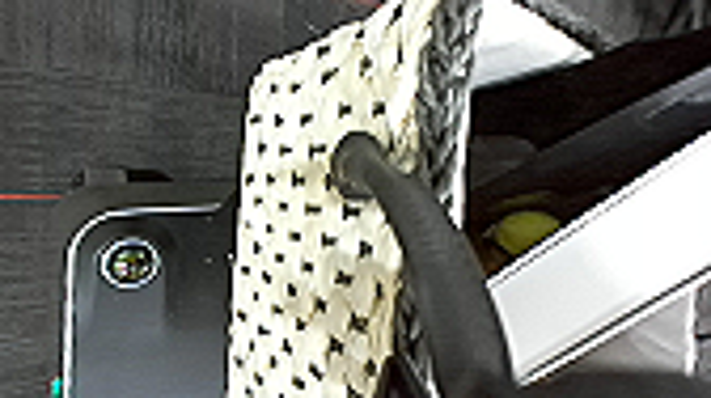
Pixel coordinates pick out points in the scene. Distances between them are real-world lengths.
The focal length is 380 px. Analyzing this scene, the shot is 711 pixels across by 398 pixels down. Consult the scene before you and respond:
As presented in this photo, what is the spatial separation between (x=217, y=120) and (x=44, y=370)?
49.8 cm

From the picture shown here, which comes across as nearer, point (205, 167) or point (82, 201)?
point (82, 201)

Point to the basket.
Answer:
(315, 264)

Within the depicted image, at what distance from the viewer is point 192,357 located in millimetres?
444

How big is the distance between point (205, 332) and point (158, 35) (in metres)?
0.490

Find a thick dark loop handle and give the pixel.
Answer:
[446,281]

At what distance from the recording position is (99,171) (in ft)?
1.783

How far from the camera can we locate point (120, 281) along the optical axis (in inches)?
15.60

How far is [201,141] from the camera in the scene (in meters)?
0.688

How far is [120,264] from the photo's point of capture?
39.5 cm

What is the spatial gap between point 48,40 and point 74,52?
32mm

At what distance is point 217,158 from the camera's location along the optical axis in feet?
2.332

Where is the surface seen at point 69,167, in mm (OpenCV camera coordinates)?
(-434, -66, 583)

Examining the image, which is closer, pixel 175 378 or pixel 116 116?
pixel 175 378

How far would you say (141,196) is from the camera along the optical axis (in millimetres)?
438

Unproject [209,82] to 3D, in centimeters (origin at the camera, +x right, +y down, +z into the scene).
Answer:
(-25.4, -22.9, 68.2)

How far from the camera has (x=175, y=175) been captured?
0.671 metres

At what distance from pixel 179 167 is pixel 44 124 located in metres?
0.196
